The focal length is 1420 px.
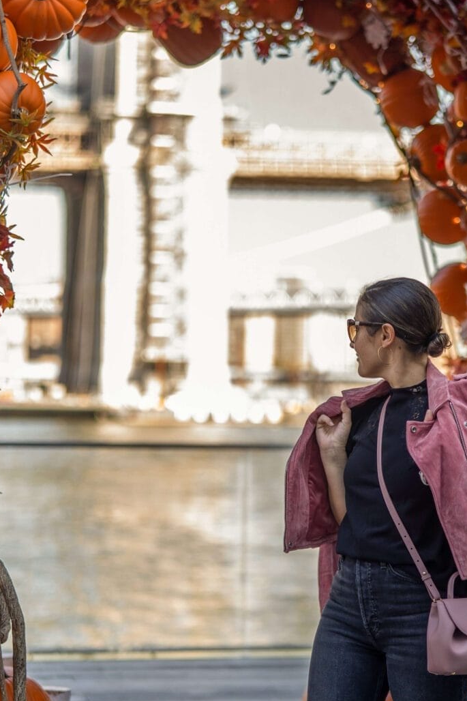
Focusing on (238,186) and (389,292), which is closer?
(389,292)

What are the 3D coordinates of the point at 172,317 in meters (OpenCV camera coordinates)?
(-1.84, -0.99, 43.15)

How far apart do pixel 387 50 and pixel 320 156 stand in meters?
34.1

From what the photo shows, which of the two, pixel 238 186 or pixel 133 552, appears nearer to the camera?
pixel 133 552

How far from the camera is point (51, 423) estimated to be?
46770 mm

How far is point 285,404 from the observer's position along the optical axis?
43976 mm

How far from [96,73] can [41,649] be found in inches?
1598

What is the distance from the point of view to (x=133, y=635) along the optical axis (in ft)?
48.9

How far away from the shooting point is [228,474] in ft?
137

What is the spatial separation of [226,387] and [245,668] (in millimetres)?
36786

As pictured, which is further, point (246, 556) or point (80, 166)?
point (80, 166)

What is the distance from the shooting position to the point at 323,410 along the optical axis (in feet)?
8.91

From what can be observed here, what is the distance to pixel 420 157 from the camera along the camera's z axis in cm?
463

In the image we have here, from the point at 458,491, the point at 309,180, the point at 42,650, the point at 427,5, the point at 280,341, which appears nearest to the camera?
the point at 458,491

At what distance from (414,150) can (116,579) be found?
1591cm

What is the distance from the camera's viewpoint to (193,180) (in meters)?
43.0

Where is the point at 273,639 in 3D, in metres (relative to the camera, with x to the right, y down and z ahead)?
(0.23, 1.73, 8.44)

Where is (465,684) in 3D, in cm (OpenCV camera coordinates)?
(41, 59, 250)

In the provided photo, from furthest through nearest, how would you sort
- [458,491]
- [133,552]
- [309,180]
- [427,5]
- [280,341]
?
[280,341] > [309,180] > [133,552] > [427,5] > [458,491]

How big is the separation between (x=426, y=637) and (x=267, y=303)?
4422 centimetres

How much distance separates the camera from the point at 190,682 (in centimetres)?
580

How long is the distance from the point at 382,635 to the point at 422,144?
2428mm

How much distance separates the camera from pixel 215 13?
4299 mm
